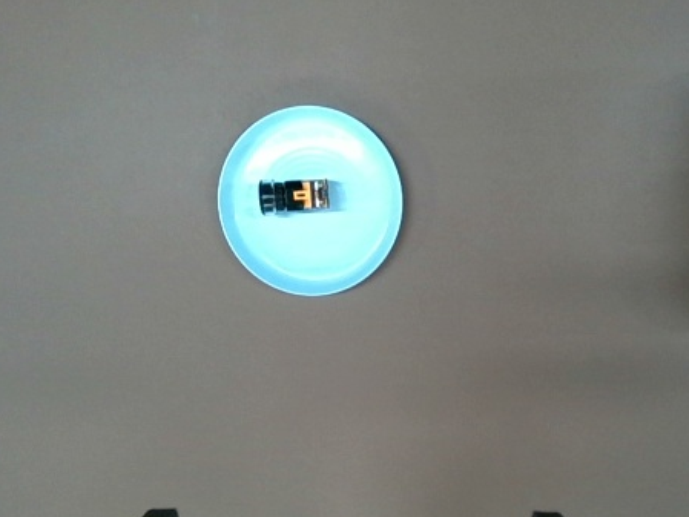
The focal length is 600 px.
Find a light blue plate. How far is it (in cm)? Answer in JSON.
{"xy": [307, 252], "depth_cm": 60.9}
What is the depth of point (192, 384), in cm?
65.4
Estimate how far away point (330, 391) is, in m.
0.645
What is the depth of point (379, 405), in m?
0.644
